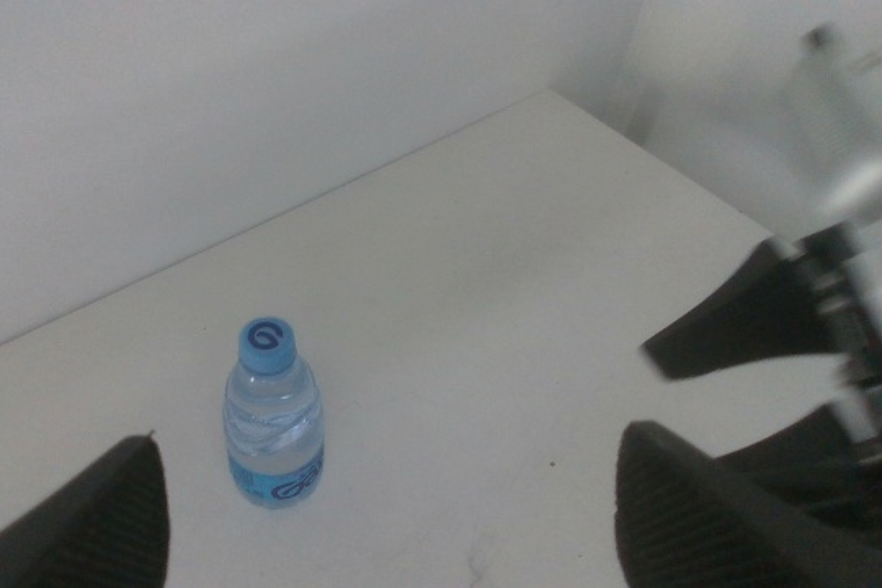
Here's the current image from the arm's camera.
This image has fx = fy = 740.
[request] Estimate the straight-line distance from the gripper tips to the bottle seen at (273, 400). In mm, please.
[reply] Around 316 millimetres, I'd say.
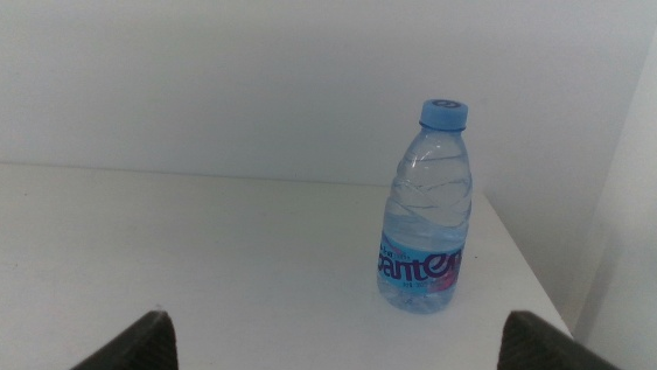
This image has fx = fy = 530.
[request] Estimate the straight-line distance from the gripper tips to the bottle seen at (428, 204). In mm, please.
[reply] Around 266 millimetres, I'd say.
